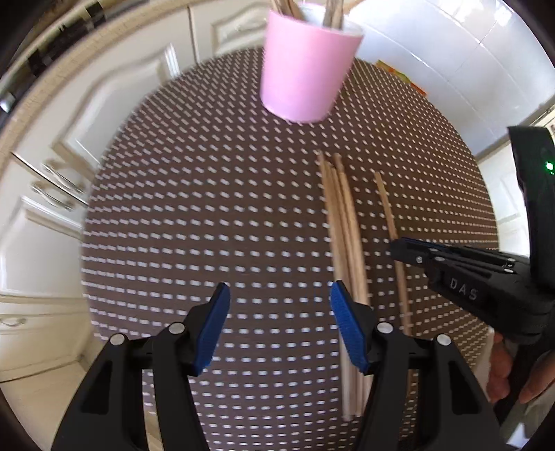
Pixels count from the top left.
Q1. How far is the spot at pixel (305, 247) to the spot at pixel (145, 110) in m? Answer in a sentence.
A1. I'd say 0.251 m.

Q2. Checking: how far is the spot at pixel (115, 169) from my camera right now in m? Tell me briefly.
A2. Approximately 0.174 m.

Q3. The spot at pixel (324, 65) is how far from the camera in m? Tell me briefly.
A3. 0.134 m.

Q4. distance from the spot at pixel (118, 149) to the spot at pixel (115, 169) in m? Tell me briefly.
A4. About 0.028 m apart.

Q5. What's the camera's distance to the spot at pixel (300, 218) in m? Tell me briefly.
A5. 0.186 m, roughly.

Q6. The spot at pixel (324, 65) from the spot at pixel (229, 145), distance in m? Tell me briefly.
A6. Somewhere around 0.119 m.

